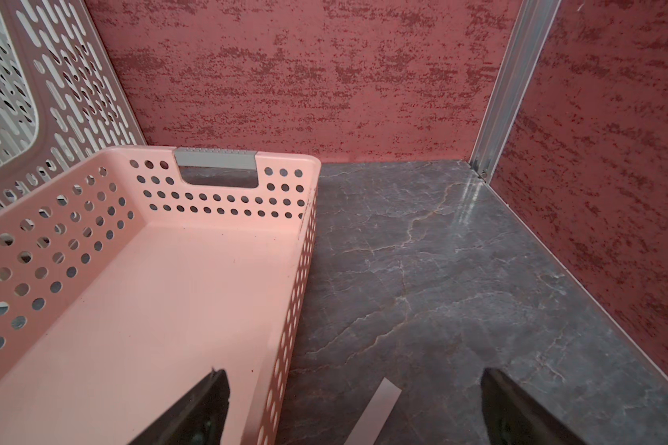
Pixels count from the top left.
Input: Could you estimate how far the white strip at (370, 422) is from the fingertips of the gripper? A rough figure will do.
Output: The gap is 10 centimeters.
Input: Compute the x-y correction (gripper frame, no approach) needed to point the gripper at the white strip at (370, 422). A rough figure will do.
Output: You'd move 1 centimeter to the right and 9 centimeters down.
